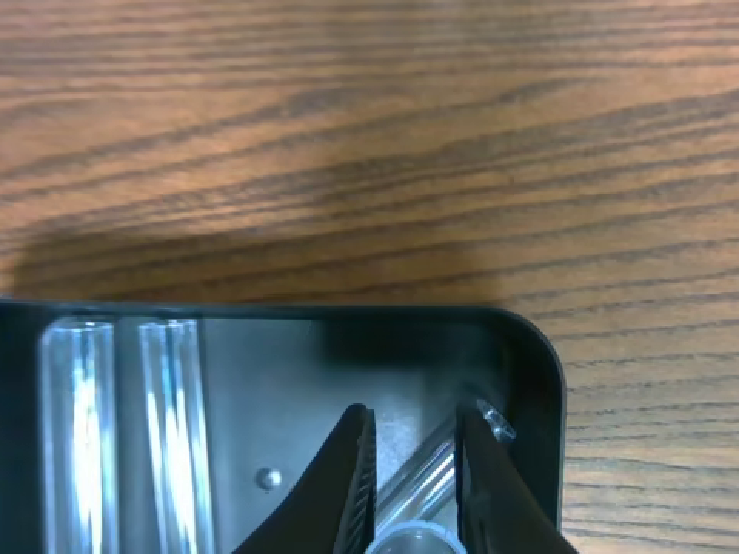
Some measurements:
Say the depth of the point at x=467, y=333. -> 165 mm.
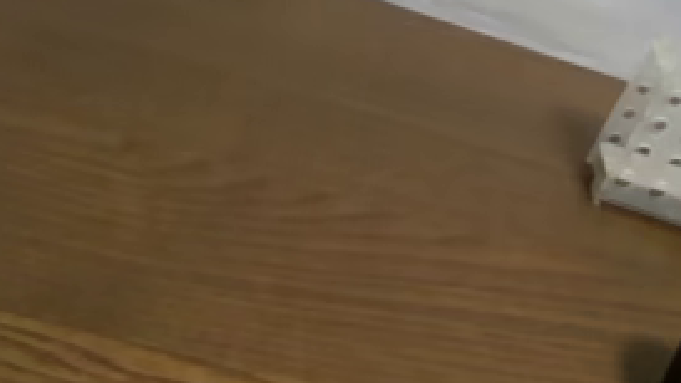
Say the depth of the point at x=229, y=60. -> 483 mm.
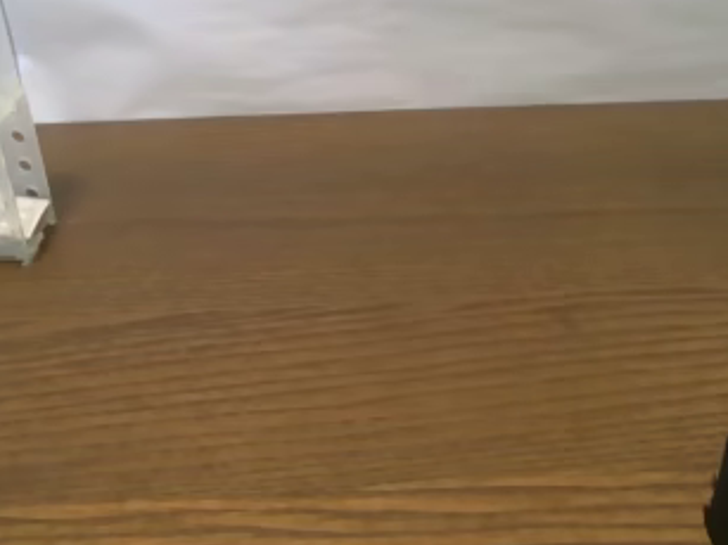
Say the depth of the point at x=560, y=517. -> 303 mm.
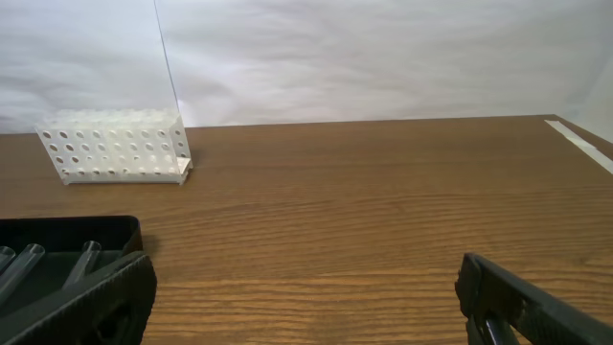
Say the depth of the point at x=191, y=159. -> 512 mm.
